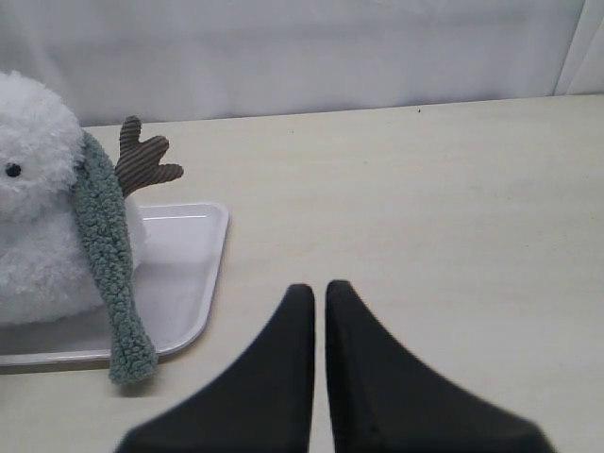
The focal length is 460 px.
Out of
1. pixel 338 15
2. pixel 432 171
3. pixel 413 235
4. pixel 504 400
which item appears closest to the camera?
pixel 504 400

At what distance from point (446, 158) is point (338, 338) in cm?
50.0

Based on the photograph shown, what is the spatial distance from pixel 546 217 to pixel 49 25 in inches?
25.84

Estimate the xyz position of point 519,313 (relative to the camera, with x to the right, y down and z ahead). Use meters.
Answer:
(0.162, 0.079, 0.349)

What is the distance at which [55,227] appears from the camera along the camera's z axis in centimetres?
31.9

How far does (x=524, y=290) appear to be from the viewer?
0.368 metres

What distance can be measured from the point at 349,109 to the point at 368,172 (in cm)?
19.5

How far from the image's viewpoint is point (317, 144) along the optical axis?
0.608 metres

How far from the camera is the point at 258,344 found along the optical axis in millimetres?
85

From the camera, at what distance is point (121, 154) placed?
1.140 feet

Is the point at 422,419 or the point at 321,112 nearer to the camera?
the point at 422,419

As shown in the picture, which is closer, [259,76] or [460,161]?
[460,161]

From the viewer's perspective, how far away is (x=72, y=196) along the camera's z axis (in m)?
0.322

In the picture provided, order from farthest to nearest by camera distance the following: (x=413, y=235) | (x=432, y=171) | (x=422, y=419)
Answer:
(x=432, y=171) → (x=413, y=235) → (x=422, y=419)

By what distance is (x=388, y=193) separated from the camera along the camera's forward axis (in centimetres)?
49.8

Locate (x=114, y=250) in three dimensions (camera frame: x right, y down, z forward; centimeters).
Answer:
(-12.7, 2.9, 31.9)

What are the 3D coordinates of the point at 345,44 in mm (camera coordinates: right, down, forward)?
(62, -227, 649)

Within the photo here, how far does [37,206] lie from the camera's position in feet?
1.002

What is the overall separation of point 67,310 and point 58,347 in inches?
1.25

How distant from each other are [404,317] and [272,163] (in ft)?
0.927

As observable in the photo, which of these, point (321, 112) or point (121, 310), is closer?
point (121, 310)

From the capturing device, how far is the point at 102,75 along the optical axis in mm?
674

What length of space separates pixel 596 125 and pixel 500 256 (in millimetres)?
317
